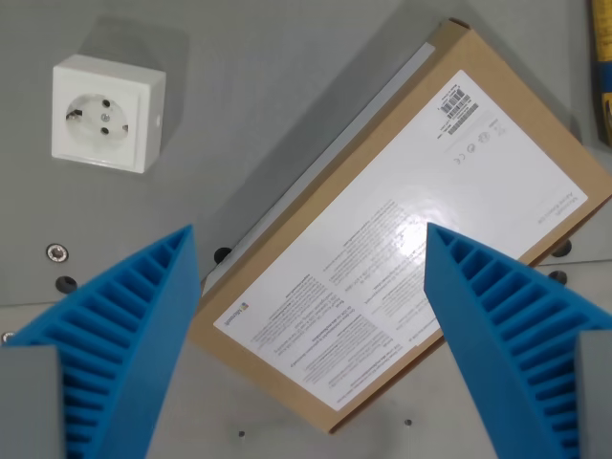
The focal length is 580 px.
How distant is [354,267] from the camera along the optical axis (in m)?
0.413

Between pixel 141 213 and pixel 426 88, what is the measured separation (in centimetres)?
24.1

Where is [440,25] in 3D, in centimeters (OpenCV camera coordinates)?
(9.0, -14.6, 40.2)

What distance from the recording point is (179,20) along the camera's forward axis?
398mm

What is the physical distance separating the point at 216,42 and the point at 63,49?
106 millimetres

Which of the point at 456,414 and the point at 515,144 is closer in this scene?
the point at 515,144

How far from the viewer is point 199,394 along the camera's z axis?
537 millimetres

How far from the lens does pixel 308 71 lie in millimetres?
414

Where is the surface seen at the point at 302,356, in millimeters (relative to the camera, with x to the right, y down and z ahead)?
(-5, 93, 447)

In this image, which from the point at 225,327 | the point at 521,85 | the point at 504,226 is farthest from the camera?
the point at 225,327

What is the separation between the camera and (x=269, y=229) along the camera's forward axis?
16.57 inches

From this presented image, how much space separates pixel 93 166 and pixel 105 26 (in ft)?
0.341

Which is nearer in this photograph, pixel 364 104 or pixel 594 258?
pixel 364 104

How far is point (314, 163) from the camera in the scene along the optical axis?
437mm

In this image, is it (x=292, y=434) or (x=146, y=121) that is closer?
(x=146, y=121)

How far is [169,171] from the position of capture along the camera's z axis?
445mm

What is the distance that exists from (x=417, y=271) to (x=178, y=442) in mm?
306

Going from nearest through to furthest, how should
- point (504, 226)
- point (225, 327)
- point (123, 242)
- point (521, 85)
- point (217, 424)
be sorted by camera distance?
point (521, 85) < point (504, 226) < point (225, 327) < point (123, 242) < point (217, 424)

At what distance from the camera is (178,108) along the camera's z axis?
424 mm

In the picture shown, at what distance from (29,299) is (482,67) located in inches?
15.78

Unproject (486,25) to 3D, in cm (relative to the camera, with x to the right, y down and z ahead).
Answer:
(12.2, -14.6, 40.3)

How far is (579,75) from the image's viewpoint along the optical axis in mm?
419

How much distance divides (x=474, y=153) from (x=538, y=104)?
0.048 metres
